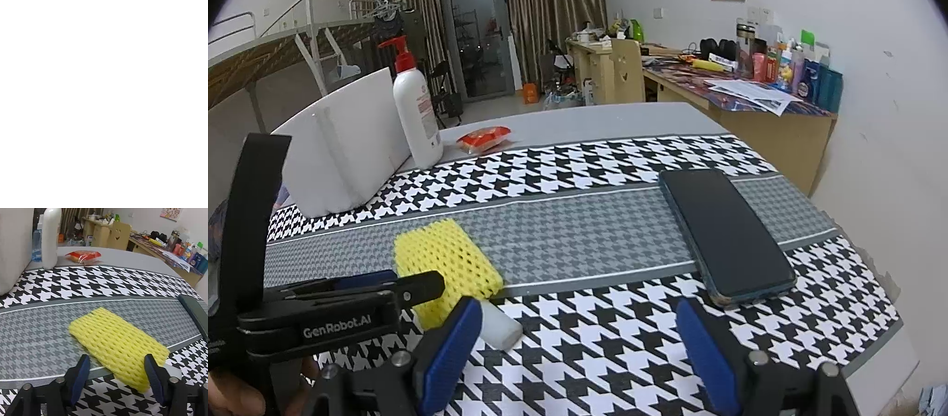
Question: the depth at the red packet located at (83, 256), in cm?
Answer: 25.9 centimetres

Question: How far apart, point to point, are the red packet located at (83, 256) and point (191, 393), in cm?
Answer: 30.0 centimetres

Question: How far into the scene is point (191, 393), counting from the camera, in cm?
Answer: 5.1 centimetres

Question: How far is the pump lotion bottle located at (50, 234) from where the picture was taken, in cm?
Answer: 18.0 centimetres

